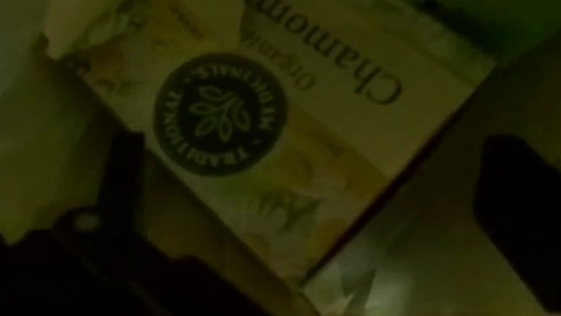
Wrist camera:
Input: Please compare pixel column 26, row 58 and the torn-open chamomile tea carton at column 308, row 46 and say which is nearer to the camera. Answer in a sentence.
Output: Checking pixel column 26, row 58 against the torn-open chamomile tea carton at column 308, row 46, the one with less depth is pixel column 26, row 58.
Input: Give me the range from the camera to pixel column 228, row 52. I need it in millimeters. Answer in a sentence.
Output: The estimated depth of pixel column 228, row 52 from the camera is 172 millimeters.
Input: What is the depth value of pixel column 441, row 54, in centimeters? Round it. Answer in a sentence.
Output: Looking through the camera, pixel column 441, row 54 is about 17 centimeters away.
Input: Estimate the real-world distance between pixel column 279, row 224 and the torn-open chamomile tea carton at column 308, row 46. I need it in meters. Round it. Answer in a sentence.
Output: From pixel column 279, row 224 to the torn-open chamomile tea carton at column 308, row 46 it is 0.04 meters.
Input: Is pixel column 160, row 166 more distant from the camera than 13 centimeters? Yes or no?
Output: yes
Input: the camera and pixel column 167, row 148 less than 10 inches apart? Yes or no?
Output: yes
